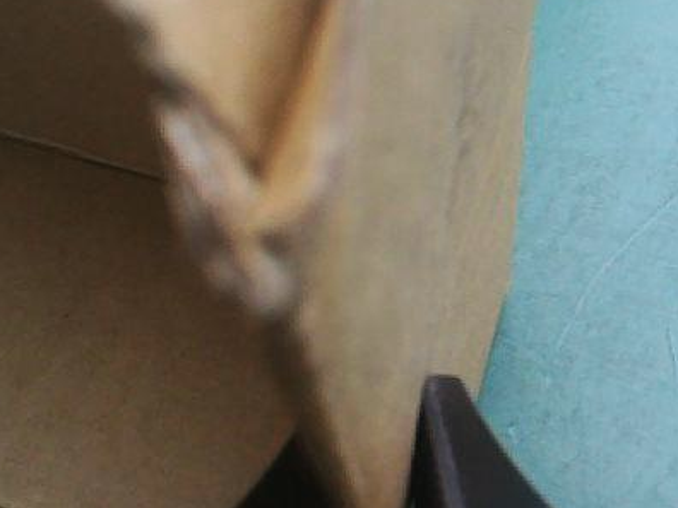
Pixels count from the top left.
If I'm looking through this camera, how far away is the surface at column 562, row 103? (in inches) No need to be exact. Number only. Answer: 10
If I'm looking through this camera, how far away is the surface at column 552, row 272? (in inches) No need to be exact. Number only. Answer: 9
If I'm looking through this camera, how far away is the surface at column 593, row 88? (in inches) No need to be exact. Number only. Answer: 10
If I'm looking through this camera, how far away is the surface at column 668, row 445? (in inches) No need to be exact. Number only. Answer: 8
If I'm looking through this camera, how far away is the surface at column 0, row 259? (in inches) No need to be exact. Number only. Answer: 10
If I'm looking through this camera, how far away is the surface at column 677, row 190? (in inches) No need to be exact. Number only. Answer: 9
